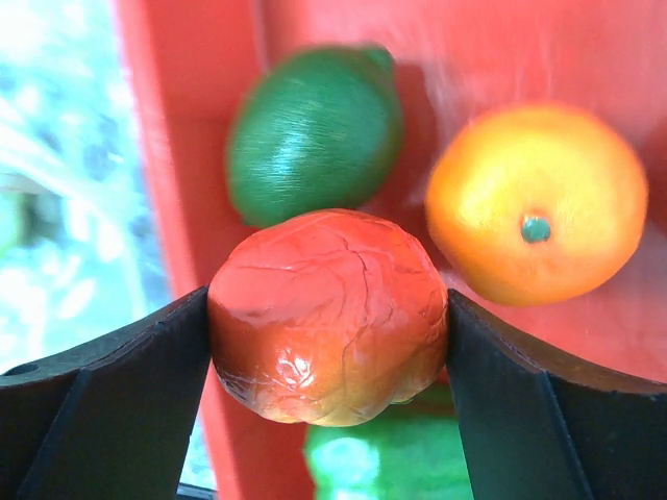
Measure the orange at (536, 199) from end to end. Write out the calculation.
Actual size ≈ 7.1 cm
Opposite edges: (472, 123), (604, 281)
Size in pixels = sqrt((604 - 472)^2 + (281 - 123)^2) = 206 px
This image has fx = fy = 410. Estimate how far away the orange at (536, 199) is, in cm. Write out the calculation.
Depth = focal length * actual size / size in pixels = 410 * 7.1 / 206 = 14.1 cm
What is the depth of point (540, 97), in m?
0.17
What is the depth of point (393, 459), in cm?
16.6
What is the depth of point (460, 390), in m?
0.12
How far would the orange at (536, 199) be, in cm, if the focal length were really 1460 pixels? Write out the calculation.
Depth = focal length * actual size / size in pixels = 1460 * 7.1 / 206 = 50.3 cm
